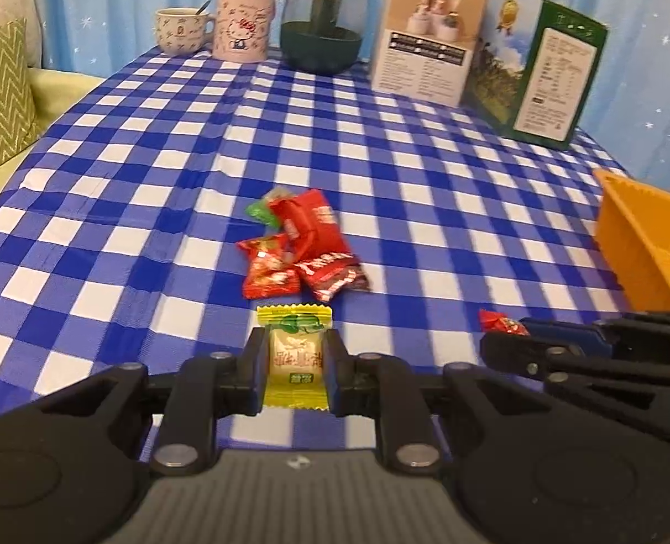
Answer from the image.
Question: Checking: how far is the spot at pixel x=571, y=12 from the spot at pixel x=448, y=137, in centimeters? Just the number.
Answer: 24.4

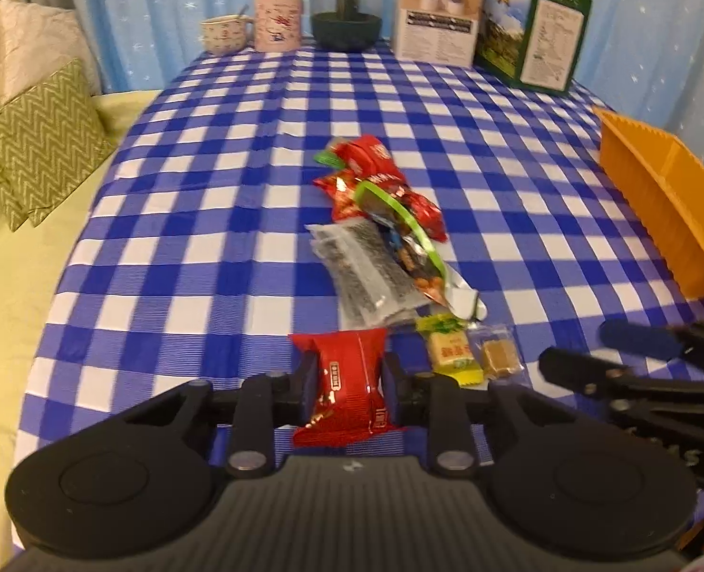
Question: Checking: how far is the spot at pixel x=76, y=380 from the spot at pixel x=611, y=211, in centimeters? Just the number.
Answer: 48.2

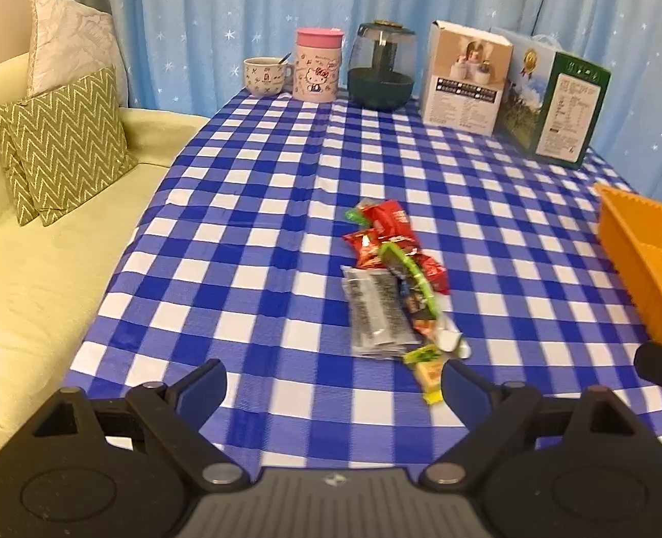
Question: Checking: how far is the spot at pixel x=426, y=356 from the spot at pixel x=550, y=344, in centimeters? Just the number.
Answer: 12.7

